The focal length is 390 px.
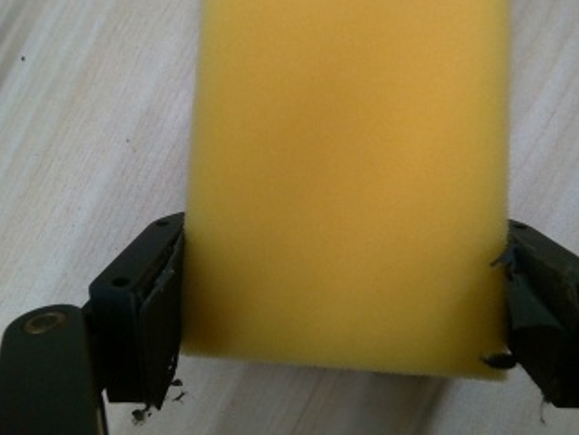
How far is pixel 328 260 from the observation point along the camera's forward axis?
80 millimetres

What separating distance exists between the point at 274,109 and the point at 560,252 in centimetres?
6.4

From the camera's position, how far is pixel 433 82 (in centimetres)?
8.0

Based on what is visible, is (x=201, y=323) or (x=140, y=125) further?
(x=140, y=125)

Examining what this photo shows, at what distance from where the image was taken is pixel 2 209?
12.5 cm

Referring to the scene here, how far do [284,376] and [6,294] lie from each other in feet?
0.29

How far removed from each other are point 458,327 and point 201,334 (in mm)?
53

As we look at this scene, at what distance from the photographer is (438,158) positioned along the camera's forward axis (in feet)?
0.26

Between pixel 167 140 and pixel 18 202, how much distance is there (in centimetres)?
5.1

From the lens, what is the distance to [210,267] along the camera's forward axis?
0.274 feet

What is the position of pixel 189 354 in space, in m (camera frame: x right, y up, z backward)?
(-0.022, -0.030, -0.085)

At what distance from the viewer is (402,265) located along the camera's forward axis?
0.261ft

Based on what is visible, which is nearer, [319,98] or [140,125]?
[319,98]

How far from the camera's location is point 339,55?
0.08m

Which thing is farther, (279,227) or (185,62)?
(185,62)

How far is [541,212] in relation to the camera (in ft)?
0.36

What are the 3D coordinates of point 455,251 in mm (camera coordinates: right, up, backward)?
(34, -7, -79)

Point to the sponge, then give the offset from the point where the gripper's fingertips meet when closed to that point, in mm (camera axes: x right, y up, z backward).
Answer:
(348, 182), offset (-1, 14, 31)
